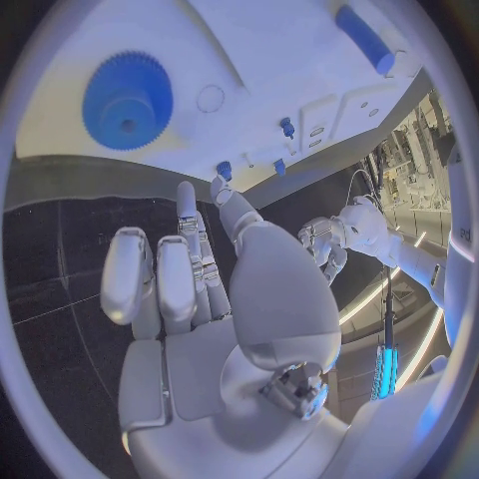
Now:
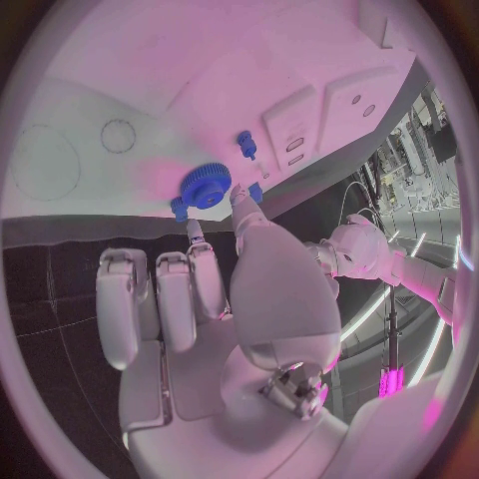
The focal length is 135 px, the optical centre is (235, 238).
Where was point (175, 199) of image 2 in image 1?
[222, 162]
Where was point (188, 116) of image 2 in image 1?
[258, 100]
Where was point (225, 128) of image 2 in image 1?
[276, 113]
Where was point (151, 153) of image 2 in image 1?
[224, 120]
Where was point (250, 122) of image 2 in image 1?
[293, 112]
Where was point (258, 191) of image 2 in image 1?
[282, 166]
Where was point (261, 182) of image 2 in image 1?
[286, 158]
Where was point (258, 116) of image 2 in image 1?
[298, 109]
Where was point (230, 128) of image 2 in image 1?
[278, 114]
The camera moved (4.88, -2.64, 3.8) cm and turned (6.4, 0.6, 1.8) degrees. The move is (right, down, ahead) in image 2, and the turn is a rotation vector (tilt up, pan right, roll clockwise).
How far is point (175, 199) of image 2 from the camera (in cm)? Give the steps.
Same point in image 1: (222, 162)
Lens distortion: too large to triangulate
Depth: about 15.4 cm
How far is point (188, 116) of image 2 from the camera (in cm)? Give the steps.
Same point in image 1: (258, 100)
Lens distortion: too large to triangulate
Depth: about 7.2 cm
